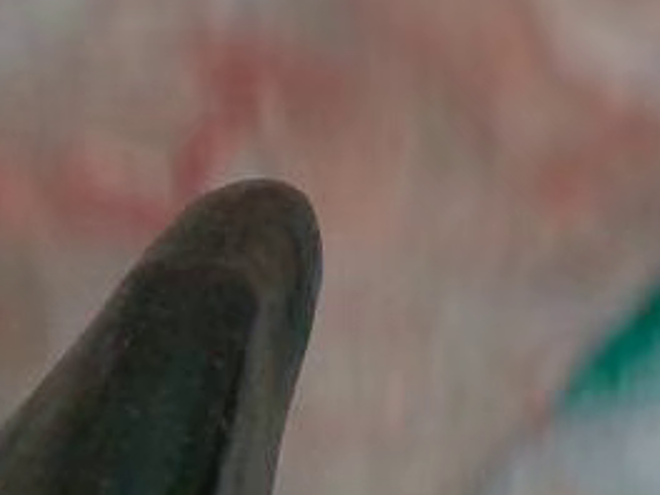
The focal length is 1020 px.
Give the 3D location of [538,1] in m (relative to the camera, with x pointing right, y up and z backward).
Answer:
(0.053, 0.063, -0.251)

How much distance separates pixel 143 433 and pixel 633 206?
300mm

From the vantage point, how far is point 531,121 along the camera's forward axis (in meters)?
0.29

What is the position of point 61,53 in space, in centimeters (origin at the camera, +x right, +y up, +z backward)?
(-6.7, 4.9, -25.4)

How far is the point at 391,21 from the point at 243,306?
0.19m

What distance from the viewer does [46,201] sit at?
0.30 m

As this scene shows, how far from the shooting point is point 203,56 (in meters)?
0.26

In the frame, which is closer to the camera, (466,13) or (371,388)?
(466,13)

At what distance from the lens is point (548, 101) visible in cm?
28.6

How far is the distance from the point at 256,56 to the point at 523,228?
12.5 cm

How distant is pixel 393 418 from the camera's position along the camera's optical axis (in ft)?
1.55

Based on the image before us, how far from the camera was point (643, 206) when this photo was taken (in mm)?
338

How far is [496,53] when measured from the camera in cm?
26.7

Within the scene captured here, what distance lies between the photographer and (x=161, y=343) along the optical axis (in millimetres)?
66

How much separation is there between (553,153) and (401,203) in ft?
0.17

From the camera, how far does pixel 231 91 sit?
0.27 m

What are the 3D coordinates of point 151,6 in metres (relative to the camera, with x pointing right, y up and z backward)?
(-0.043, 0.058, -0.243)

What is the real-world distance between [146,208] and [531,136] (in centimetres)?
11.9

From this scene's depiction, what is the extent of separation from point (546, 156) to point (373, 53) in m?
0.07
